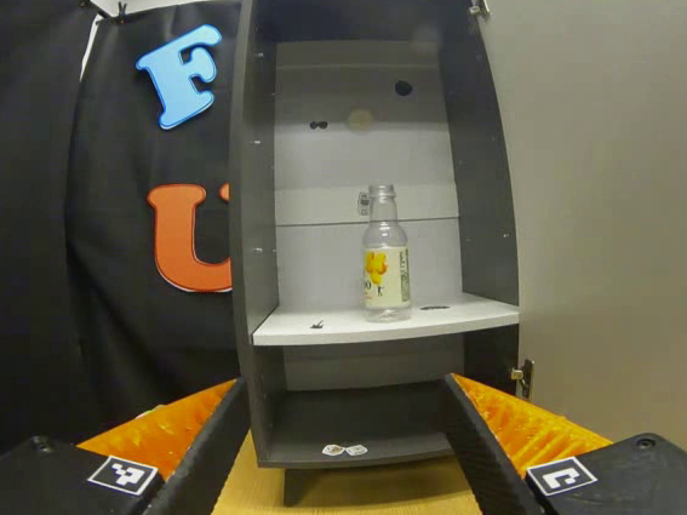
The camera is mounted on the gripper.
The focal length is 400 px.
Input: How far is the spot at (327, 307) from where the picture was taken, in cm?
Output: 68.8 cm
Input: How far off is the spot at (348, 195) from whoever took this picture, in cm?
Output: 68.0 cm
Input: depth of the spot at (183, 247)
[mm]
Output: 863 mm
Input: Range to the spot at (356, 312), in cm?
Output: 59.4 cm
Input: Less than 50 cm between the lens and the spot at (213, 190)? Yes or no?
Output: no
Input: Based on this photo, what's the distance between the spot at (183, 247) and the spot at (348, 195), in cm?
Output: 44.1 cm
